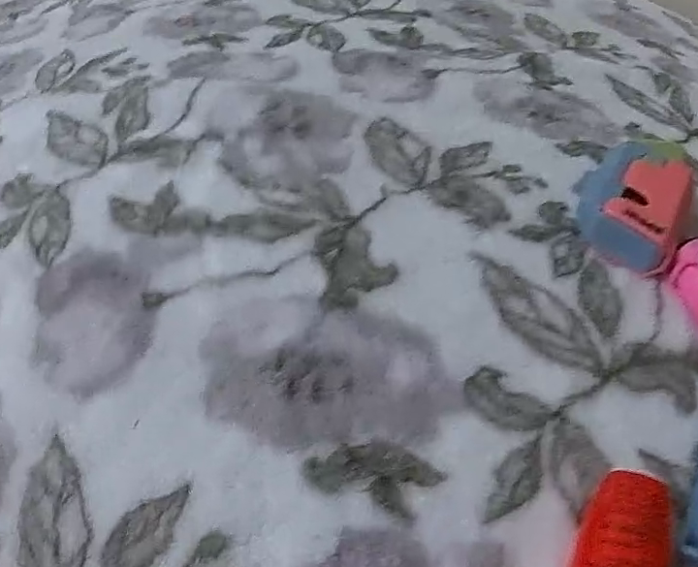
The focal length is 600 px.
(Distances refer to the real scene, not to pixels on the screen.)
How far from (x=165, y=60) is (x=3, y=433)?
23.0 centimetres

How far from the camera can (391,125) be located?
26.6 cm

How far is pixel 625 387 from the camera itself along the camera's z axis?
0.594 ft

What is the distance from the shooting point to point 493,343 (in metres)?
0.19

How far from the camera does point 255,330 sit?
187mm

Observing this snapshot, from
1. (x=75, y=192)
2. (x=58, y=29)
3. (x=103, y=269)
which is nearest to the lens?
(x=103, y=269)

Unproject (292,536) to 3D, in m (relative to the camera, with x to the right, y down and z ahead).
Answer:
(-0.014, 0.065, 0.144)

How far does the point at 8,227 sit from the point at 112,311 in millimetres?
77

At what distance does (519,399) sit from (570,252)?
74 mm

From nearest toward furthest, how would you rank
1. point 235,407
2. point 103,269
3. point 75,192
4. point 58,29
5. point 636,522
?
point 636,522, point 235,407, point 103,269, point 75,192, point 58,29

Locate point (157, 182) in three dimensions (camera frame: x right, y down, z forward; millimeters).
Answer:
(-76, -44, 236)

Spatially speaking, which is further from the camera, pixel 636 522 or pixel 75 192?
pixel 75 192

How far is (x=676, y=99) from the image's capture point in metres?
0.32

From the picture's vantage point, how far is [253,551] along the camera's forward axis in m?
0.14

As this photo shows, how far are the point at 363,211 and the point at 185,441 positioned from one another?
0.11 m

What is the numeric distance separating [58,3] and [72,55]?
0.12 meters

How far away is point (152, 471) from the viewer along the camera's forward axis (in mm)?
154

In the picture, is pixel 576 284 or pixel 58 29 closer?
pixel 576 284

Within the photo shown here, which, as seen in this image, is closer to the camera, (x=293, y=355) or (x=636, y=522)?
(x=636, y=522)

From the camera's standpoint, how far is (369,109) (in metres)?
0.27

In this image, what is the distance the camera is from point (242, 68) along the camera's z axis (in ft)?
0.98

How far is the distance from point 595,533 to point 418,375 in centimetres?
7.1

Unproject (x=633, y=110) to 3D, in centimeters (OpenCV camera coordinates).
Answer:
(15.8, -10.7, 30.3)
